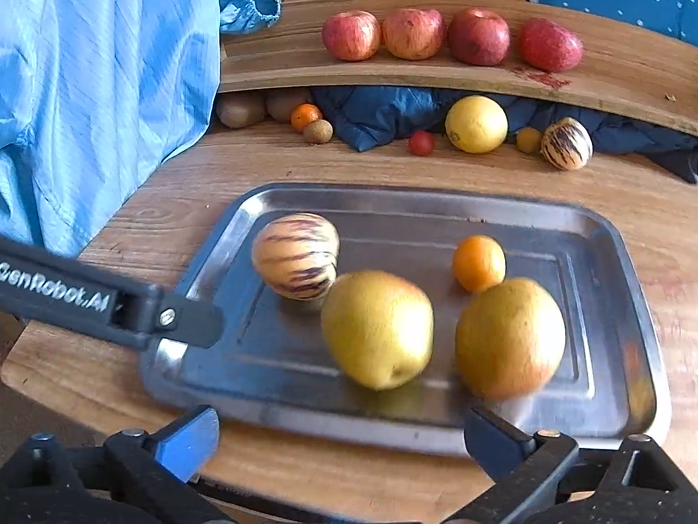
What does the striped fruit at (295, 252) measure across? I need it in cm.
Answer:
4.9 centimetres
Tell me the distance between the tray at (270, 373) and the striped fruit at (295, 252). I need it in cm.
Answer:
6.8 centimetres
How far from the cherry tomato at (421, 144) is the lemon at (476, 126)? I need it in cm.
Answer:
5.5 centimetres
